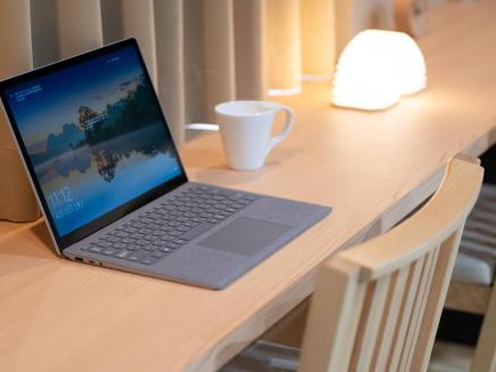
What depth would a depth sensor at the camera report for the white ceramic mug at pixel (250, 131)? about 1.90 m
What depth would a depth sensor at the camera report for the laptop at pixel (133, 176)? about 1.81 m
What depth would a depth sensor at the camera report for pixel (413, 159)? about 1.97 m
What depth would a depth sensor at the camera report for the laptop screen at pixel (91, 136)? about 1.77 m
